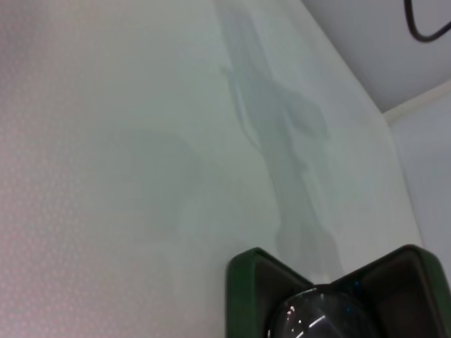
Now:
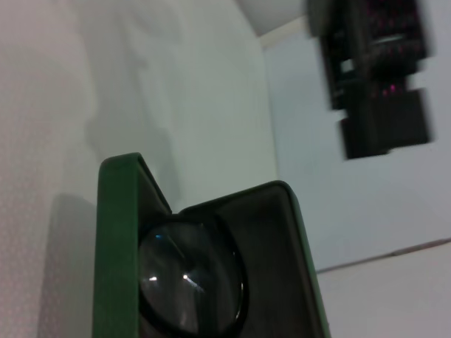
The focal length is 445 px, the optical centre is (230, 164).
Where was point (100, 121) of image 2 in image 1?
[293, 234]
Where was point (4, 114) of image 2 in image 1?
[238, 244]
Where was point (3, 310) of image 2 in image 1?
out of view
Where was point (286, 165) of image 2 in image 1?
[434, 246]
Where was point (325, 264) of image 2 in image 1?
out of view
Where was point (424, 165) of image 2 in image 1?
out of view
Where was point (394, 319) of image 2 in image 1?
out of view
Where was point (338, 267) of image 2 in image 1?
out of view
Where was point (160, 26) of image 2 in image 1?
[313, 130]
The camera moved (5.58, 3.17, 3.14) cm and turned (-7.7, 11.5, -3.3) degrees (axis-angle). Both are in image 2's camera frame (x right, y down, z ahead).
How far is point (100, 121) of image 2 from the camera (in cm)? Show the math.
Same point in image 1: (293, 234)
Lens distortion: small
Without the rotation = (293, 234) rotated by (7.7, -11.5, 3.3) degrees = (201, 174)
Shift in x = 201 - 100 = 101 px
Pixels from centre = 201 - 230 = -29 px
Depth = (focal length * move right - pixels from centre * move ahead) / shift = (445 * 5.58 - (-29) * 3.14) / 101 = (2483.1 - (-91.06)) / 101 = 2574.16 / 101 = 25.5 cm
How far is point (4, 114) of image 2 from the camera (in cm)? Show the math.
Same point in image 1: (238, 244)
Lens distortion: small
Without the rotation = (238, 244) rotated by (7.7, -11.5, 3.3) degrees = (145, 182)
Shift in x = 145 - 4 = 141 px
Pixels from centre = 145 - 230 = -85 px
Depth = (focal length * move right - pixels from centre * move ahead) / shift = (445 * 5.58 - (-85) * 3.14) / 141 = (2483.1 - (-266.9)) / 141 = 2750 / 141 = 19.5 cm
